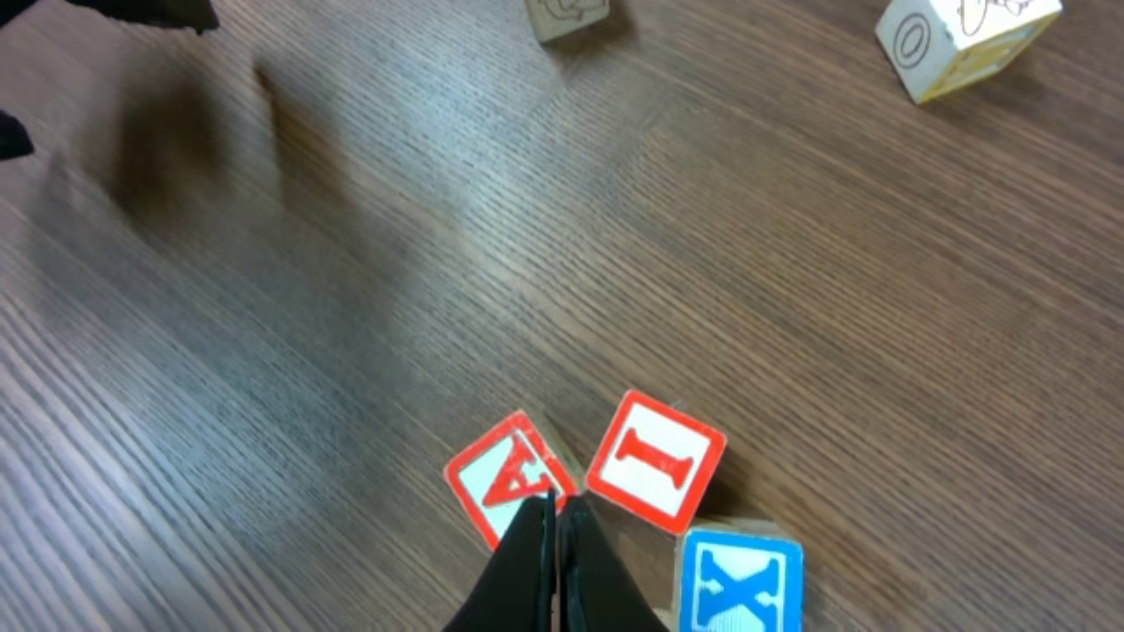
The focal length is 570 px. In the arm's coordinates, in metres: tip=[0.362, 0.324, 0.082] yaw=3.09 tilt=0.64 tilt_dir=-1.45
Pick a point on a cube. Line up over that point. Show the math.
Cube: pixel (504, 474)
Where the gripper would land: (590, 483)
Error right in the picture ≈ -0.022 m
Error up in the picture ≈ 0.003 m
Picture right, in the arm's axes = (cos(yaw), sin(yaw)) = (cos(3.09), sin(3.09)) = (-0.999, 0.052)
Picture up, in the arm's axes = (-sin(yaw), cos(yaw)) = (-0.052, -0.999)
Move = error right × picture right + error up × picture up = -0.022 × (-0.999, 0.052) + 0.003 × (-0.052, -0.999) = (0.022, -0.004) m
Goal = tip + move = (0.362, 0.324) + (0.022, -0.004) = (0.384, 0.320) m
Distance to move = √(0.022² + (-0.004)²) = 0.022 m
Lined up before the move (within 0.02 m)? 0.022 ≥ 0.02, so no
